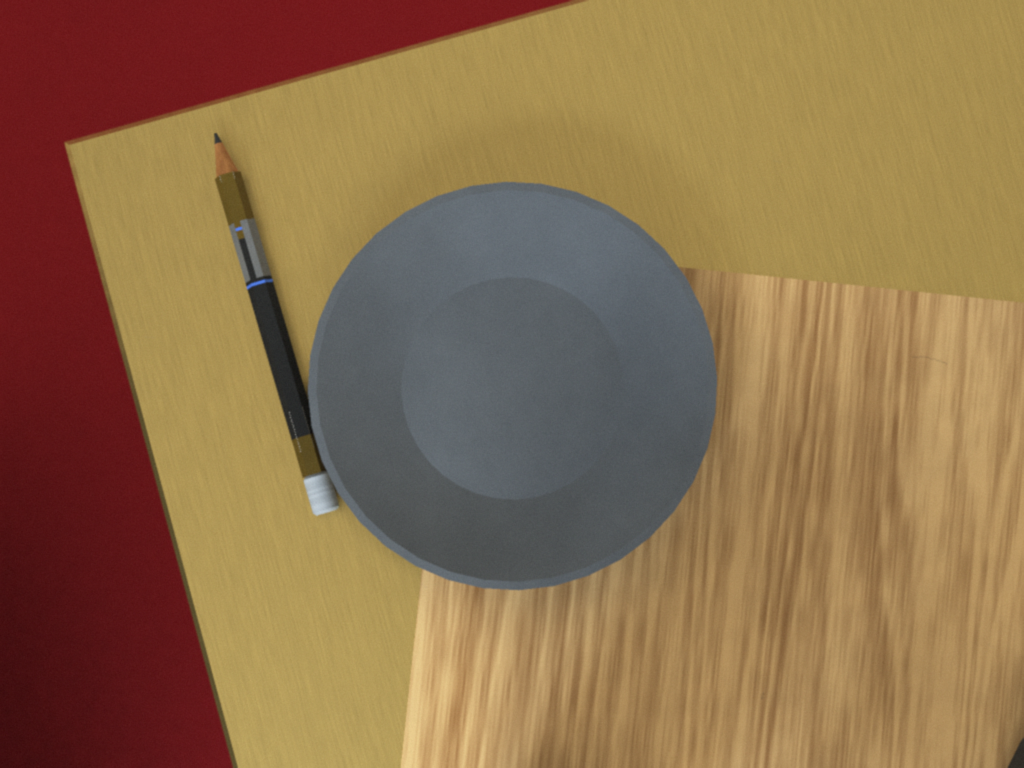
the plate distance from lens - 74.9 centimeters
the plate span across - 14.4 centimeters
